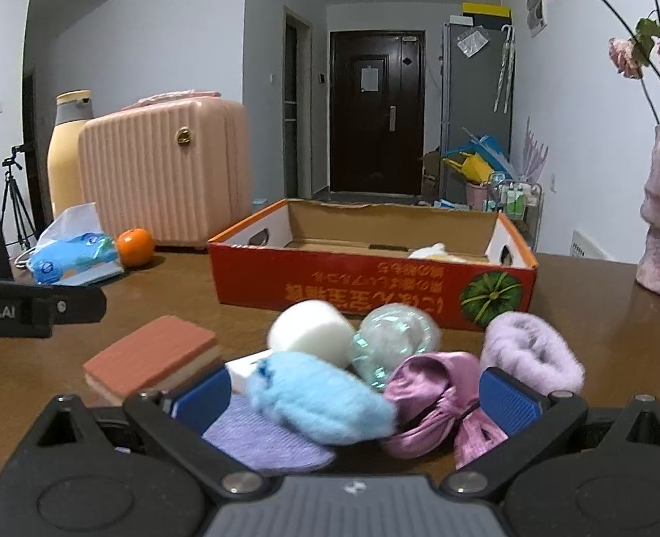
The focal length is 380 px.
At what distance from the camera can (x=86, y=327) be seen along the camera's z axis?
0.37 meters

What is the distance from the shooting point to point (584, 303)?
40.0cm

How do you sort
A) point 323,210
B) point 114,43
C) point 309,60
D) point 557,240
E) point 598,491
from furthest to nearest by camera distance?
point 309,60, point 114,43, point 557,240, point 323,210, point 598,491

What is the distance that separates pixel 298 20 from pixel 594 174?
3449 mm

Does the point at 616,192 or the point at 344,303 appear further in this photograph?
the point at 616,192

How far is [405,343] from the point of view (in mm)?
258

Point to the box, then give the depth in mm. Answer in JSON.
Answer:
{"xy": [371, 287], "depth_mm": 364}

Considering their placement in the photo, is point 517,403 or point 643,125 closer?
point 517,403

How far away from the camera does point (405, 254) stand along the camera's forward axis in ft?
1.84

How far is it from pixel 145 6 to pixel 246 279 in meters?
3.49

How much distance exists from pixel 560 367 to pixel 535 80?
7.657 ft

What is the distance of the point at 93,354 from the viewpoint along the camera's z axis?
323 mm

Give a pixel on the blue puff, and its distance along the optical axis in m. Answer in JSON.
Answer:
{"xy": [317, 397], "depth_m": 0.196}

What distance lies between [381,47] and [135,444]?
5051 mm

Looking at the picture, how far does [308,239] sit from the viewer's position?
0.61m

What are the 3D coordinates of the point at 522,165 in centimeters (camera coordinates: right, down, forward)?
(128.2, -70.3, 229.1)

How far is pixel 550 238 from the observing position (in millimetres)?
1658

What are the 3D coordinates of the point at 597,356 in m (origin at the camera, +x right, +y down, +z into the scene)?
(0.256, 0.084, 0.297)

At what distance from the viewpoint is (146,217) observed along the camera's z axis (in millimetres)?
581
